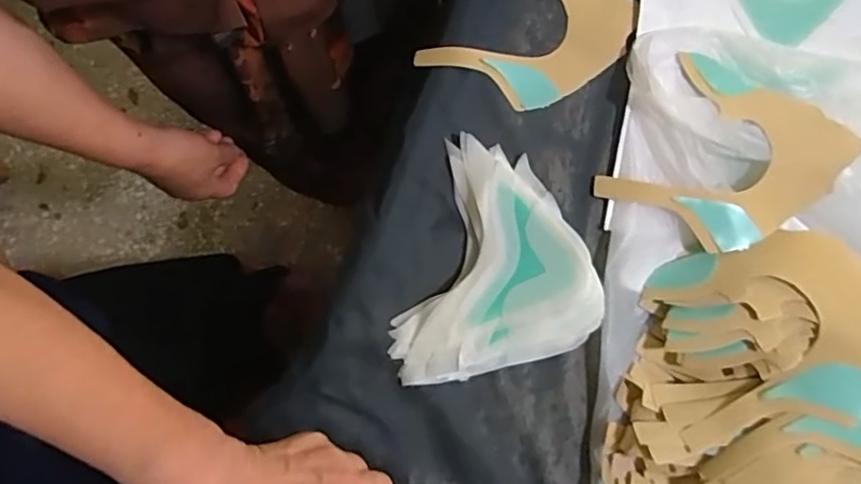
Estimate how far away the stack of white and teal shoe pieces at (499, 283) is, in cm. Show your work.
Edge pixels: (464, 132), (464, 381)
Real span: about 21.6 cm
Apparent span = 381 - 132 = 249 px
Focal length: about 610 px
Depth = focal length * real span / apparent span = 610 * 21.6 / 249 = 52.9 cm
